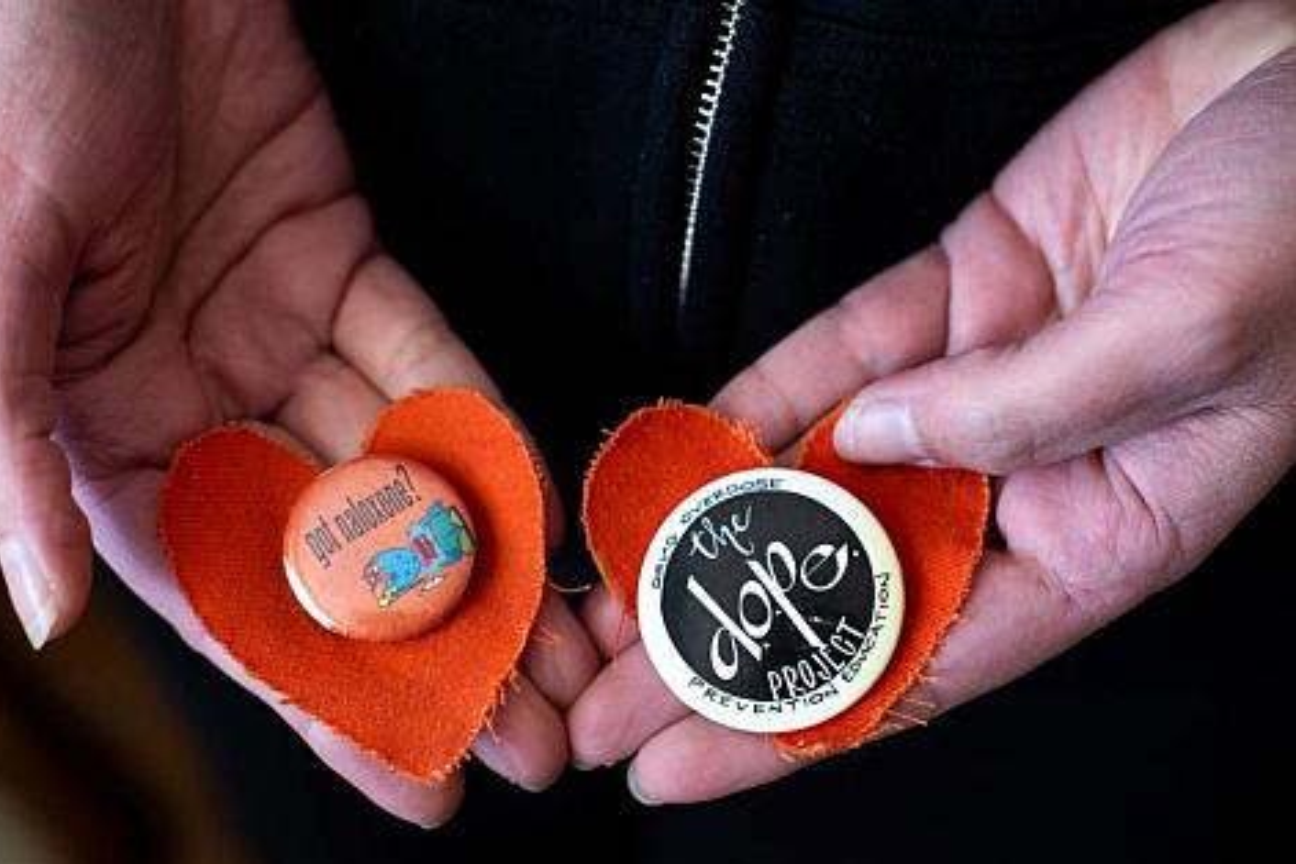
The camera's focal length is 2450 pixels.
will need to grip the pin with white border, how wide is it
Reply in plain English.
The pin with white border measures 0.055m across.
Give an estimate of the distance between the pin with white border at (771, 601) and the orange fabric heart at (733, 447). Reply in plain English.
Taking depth into account, the pin with white border at (771, 601) and the orange fabric heart at (733, 447) are 0.037m apart.
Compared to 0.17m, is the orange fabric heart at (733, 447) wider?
no
